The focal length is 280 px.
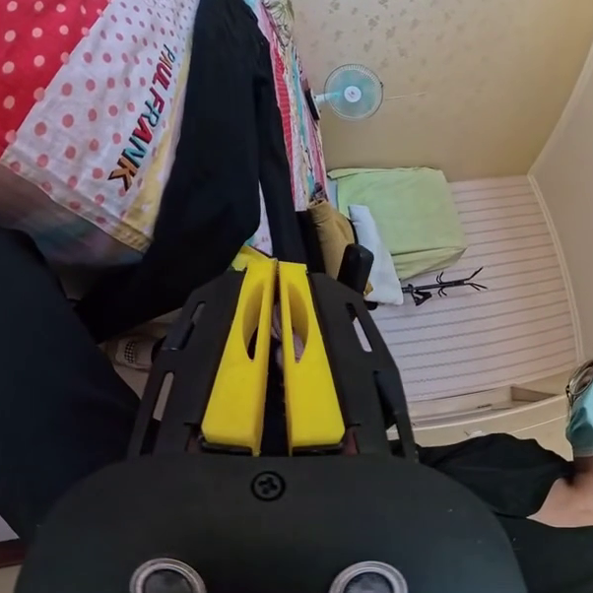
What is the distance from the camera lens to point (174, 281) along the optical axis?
34.7 cm

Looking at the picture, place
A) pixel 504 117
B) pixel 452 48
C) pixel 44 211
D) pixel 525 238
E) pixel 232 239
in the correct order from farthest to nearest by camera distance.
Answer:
pixel 525 238 → pixel 504 117 → pixel 452 48 → pixel 232 239 → pixel 44 211

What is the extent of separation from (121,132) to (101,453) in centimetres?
28.4

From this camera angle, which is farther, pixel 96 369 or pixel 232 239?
pixel 232 239

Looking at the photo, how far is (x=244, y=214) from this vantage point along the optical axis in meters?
0.371

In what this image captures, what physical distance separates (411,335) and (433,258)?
79.5 cm

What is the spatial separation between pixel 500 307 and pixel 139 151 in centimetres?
322.7

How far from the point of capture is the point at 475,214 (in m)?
2.683

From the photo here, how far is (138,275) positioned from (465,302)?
2.984 meters

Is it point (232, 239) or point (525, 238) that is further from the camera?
point (525, 238)

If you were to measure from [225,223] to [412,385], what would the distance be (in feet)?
9.179

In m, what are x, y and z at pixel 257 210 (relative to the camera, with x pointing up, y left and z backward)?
(0.128, 0.057, -0.398)

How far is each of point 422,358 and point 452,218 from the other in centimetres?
142.9

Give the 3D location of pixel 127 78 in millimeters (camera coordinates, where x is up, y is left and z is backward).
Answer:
(208, 163, -185)

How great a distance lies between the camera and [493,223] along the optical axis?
2.618m

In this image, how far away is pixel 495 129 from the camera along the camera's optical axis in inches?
77.34

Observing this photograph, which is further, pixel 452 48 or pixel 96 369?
pixel 452 48

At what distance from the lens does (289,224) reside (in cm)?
62.0

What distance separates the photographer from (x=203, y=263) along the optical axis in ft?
1.164

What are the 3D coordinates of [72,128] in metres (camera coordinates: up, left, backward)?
(0.133, 0.182, -0.153)

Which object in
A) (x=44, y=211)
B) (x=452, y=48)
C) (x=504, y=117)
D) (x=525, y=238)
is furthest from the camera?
(x=525, y=238)

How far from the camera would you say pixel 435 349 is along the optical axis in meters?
2.619

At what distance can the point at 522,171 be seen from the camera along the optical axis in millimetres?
2488
